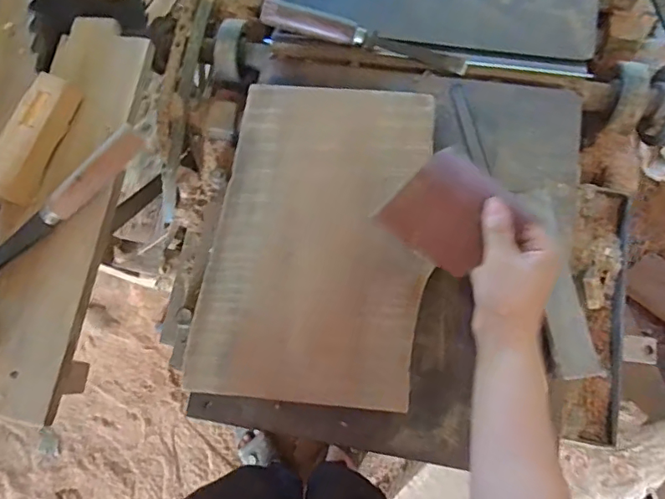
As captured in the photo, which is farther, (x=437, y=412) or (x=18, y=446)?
(x=18, y=446)

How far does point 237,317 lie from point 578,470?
0.69m

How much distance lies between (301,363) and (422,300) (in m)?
0.15

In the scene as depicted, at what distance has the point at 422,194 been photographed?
0.45 metres

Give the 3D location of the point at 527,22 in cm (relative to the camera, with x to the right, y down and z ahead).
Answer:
(24.3, -28.3, 63.0)

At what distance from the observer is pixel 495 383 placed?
0.38 m

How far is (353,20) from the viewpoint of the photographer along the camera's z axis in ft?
2.04

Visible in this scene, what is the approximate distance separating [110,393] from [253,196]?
96.6cm

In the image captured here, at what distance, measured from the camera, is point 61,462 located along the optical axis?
4.223ft

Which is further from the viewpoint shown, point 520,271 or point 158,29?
point 158,29

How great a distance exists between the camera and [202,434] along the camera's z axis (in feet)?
4.12

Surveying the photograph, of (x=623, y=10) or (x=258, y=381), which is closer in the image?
(x=258, y=381)

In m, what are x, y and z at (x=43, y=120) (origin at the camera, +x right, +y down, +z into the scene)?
(-0.326, -0.145, 0.559)

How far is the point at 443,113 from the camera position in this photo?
1.984 ft

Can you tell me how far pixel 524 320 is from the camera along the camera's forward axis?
377mm

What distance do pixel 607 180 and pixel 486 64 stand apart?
0.678 ft

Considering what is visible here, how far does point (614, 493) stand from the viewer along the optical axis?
0.83 meters

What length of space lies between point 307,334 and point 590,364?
11.17 inches

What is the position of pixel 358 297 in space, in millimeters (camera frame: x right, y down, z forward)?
(28, 52, 547)

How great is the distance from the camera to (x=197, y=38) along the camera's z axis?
67.6 centimetres

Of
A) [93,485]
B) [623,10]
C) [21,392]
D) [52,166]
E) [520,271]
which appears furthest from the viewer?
[93,485]

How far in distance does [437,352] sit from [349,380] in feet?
0.34

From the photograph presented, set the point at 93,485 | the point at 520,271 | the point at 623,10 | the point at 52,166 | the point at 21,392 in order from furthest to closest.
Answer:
the point at 93,485, the point at 623,10, the point at 52,166, the point at 21,392, the point at 520,271
